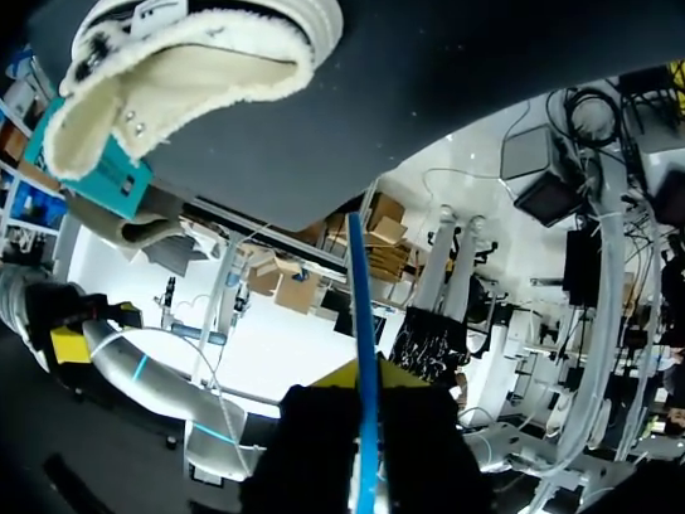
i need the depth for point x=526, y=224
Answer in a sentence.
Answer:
The distance between the lens and point x=526, y=224 is 5.1 ft.
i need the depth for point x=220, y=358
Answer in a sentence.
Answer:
The distance between the lens and point x=220, y=358 is 9.2 ft.
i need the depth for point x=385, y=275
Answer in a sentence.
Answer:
The distance between the lens and point x=385, y=275 is 9.9 ft.
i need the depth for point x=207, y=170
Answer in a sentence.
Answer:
The distance between the lens and point x=207, y=170 is 1.5 ft.
